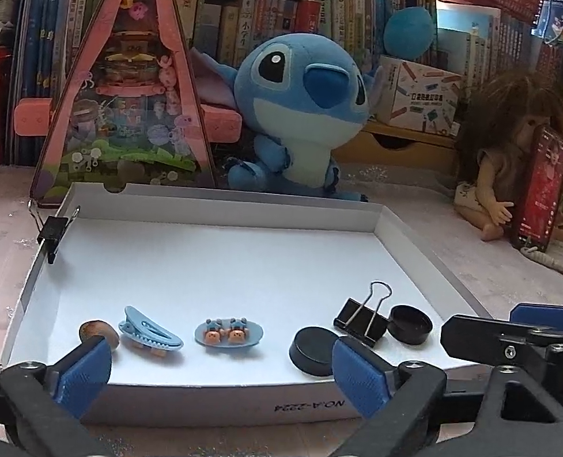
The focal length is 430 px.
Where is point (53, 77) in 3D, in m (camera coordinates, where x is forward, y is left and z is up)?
(0.399, 0.243, 0.168)

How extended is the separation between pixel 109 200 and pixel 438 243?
343 millimetres

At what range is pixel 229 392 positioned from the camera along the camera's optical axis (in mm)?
179

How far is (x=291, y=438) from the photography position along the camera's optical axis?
19.7cm

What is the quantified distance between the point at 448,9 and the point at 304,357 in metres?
0.660

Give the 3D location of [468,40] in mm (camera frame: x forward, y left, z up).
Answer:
(567, -292, 284)

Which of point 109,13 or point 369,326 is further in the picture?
point 109,13

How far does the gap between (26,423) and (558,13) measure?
948 millimetres

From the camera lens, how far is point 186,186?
1.337 feet

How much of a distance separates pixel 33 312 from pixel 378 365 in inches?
7.39

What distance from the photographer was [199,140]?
388 mm

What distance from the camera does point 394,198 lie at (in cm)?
55.4

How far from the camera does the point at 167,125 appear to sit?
38.2cm

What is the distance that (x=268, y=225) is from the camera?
40.1 centimetres

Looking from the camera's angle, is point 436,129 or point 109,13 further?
point 436,129

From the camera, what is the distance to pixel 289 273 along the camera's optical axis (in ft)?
1.111

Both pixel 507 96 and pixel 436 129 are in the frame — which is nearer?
pixel 507 96

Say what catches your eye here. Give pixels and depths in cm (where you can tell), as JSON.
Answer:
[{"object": "blue hair clip", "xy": [150, 336], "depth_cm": 22.3}, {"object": "black binder clip", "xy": [361, 316], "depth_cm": 28.4}, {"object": "black round cap", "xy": [312, 352], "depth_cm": 24.4}, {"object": "white shallow box lid", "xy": [420, 254], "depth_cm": 36.6}, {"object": "brown nut", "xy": [98, 331]}, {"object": "pink triangular toy house", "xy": [127, 106], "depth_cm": 36.5}]
